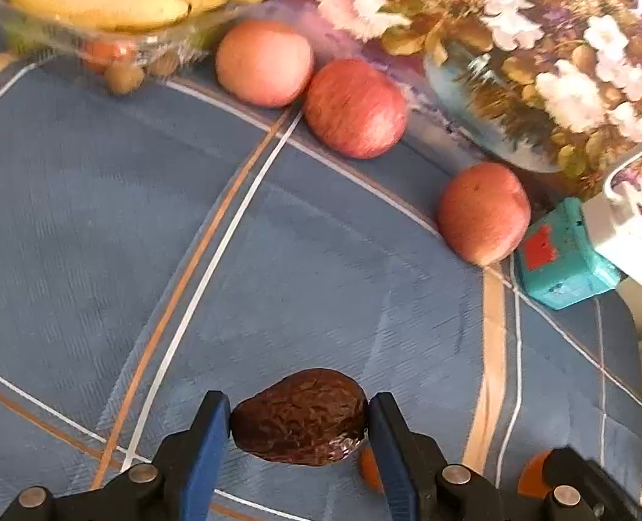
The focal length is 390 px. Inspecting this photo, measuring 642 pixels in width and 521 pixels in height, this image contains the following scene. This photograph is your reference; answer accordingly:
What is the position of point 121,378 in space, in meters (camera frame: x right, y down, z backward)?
(-0.090, 0.052, -0.151)

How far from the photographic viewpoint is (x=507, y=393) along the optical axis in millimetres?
250

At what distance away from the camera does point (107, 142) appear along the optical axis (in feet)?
0.658

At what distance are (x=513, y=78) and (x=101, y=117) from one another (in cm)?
31.6

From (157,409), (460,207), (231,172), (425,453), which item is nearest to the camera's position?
(425,453)

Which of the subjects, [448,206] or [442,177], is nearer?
[448,206]

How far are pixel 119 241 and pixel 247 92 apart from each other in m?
0.144

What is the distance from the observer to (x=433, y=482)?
0.068 meters

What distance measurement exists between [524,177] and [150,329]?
346 millimetres

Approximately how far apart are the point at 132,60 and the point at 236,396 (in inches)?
7.93

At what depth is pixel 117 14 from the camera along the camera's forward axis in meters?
0.178

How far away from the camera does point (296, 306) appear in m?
0.208

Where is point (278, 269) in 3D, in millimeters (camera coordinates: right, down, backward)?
(-23, 5, -213)

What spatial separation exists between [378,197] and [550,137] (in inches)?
7.31

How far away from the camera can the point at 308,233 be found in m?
0.233

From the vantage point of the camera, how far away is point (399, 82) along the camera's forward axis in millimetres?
303

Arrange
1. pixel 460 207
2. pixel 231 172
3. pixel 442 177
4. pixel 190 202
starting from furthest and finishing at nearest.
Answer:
1. pixel 442 177
2. pixel 460 207
3. pixel 231 172
4. pixel 190 202

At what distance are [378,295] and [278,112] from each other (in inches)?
6.12

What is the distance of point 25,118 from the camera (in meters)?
0.180

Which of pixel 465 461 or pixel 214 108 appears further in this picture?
pixel 214 108

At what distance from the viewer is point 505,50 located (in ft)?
0.848

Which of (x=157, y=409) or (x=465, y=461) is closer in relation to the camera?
(x=157, y=409)

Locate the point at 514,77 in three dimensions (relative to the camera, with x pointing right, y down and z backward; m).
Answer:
(0.166, -0.159, -0.272)
